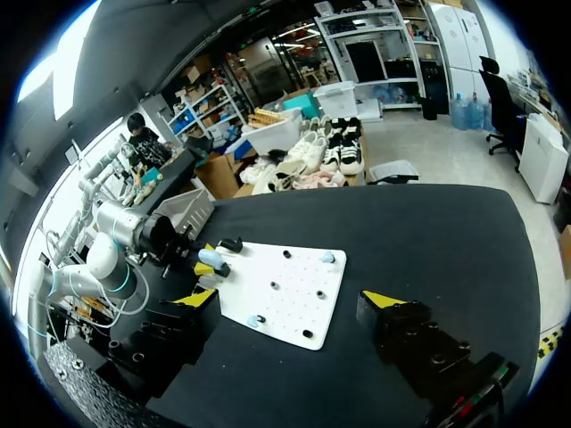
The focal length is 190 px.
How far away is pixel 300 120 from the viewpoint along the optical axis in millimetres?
1171

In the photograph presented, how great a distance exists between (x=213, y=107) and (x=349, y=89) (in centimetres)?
307.7

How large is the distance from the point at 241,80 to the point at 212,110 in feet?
2.753

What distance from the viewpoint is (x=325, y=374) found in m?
0.183

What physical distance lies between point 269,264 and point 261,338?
133mm

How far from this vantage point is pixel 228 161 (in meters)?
1.612

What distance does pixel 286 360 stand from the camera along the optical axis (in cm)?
21.5

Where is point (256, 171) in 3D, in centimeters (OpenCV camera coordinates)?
(-19.5, -31.0, 107.5)

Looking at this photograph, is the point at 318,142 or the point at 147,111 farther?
the point at 147,111

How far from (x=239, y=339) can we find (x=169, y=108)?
241.25 inches

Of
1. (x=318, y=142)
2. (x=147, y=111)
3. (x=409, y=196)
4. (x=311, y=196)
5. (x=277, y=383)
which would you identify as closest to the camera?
(x=277, y=383)

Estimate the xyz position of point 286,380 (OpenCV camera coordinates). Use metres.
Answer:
(-0.004, 0.216, 0.194)

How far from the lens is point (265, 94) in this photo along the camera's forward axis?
125.22 inches

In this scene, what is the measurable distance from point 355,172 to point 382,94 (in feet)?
8.167

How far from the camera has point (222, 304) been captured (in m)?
0.312

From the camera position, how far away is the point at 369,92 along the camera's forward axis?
221.9 centimetres

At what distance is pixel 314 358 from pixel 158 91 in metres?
6.235

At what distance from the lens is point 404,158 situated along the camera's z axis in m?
1.510

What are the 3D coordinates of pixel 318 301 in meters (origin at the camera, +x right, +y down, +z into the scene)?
(0.041, 0.112, 0.252)

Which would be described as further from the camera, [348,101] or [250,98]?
[250,98]

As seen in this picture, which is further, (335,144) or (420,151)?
(420,151)

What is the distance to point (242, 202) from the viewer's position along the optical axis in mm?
534

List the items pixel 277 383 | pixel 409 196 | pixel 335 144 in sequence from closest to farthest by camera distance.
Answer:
pixel 277 383, pixel 409 196, pixel 335 144
